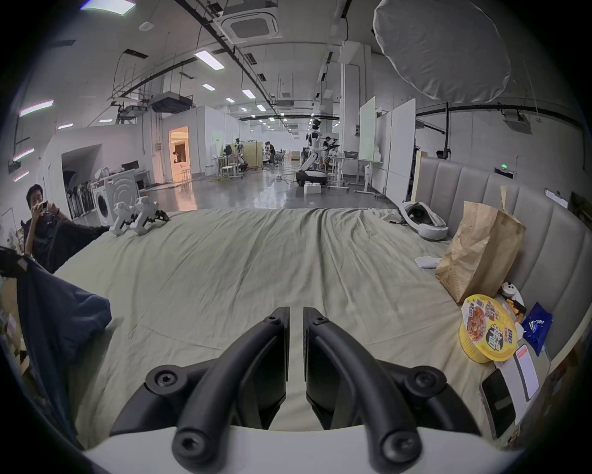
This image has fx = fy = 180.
* **lens-to-spot at pixel (x=429, y=161) distance:** 71.4 cm
* **sensor-to-spot at pixel (x=161, y=180) distance:** 562.8 cm
* **distance from camera to the spot at pixel (x=219, y=193):** 384.8 cm
* **the spot at pixel (x=414, y=338) depth (from camera):** 25.6 cm
* **range the spot at pixel (x=279, y=388) to the spot at pixel (x=414, y=338):** 32.1 cm
